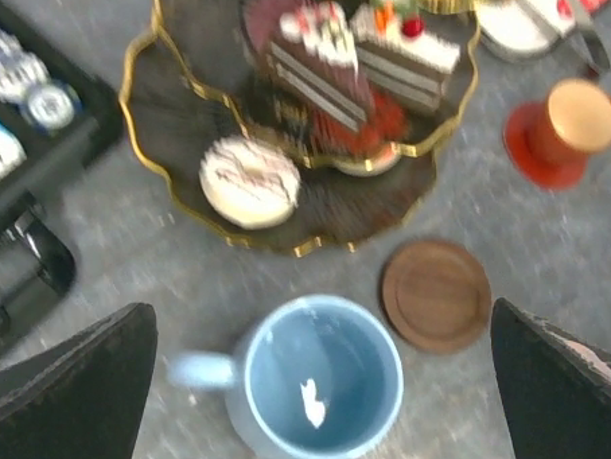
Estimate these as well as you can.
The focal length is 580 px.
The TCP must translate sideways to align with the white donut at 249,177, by 5 cm left.
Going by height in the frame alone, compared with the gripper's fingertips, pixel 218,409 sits lower.
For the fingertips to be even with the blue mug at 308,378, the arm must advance 10 cm.
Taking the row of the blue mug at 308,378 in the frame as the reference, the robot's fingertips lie above it.
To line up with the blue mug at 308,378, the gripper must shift left.
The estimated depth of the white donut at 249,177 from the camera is 40 cm.
